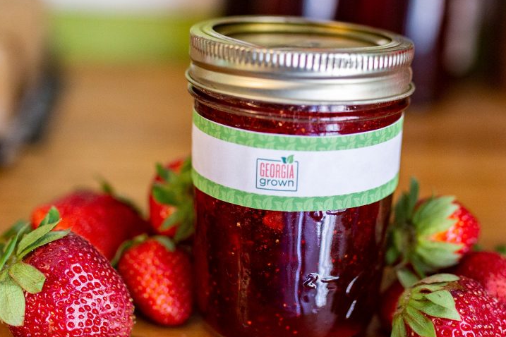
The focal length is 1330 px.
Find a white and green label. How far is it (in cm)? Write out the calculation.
Location: (295, 168)
Edges: (193, 163), (396, 170)
Apparent span = sqrt((396 - 193)^2 + (170 - 163)^2) = 203 px
Physical span ≈ 6.5 cm
Depth = focal length * physical span / apparent span = 1330 * 6.5 / 203 = 42.6 cm
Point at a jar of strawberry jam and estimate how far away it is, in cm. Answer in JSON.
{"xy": [293, 178], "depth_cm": 42.0}
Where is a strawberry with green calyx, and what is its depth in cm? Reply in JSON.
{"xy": [60, 292], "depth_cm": 42.2}
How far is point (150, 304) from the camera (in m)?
0.459
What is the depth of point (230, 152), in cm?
42.3
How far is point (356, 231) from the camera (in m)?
0.437
